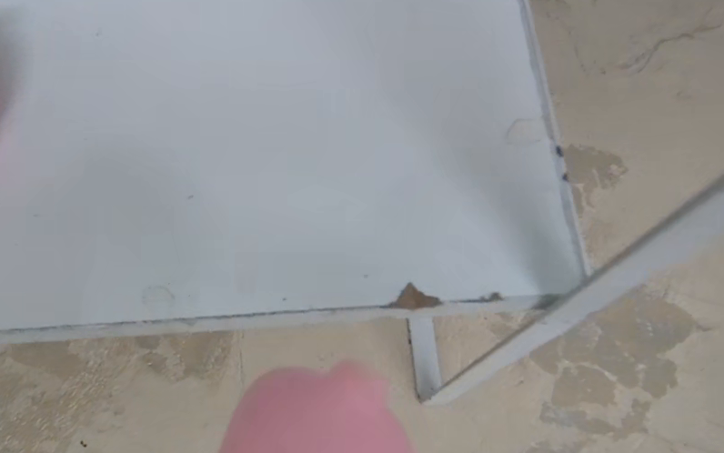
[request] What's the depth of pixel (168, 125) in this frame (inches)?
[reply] 6.4 in
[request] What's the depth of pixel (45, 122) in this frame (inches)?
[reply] 6.3 in
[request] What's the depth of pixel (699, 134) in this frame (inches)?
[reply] 15.0 in
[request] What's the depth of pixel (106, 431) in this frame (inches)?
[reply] 11.1 in
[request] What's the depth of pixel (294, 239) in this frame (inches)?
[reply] 6.1 in
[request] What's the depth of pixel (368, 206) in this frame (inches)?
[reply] 6.3 in
